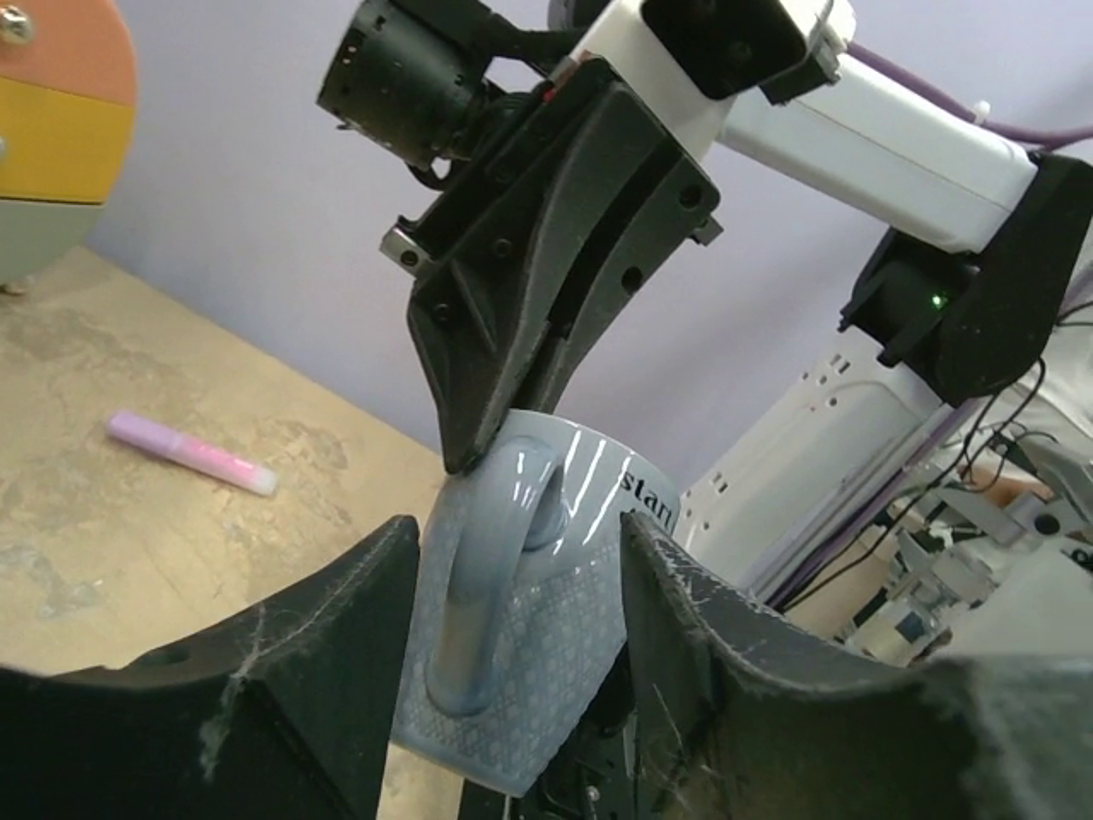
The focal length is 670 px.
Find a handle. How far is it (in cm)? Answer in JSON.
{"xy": [514, 516], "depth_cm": 13.9}
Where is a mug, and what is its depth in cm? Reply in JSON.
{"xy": [518, 631], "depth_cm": 15.9}
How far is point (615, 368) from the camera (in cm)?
70.6
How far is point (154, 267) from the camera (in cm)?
68.2
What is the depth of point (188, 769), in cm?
5.4
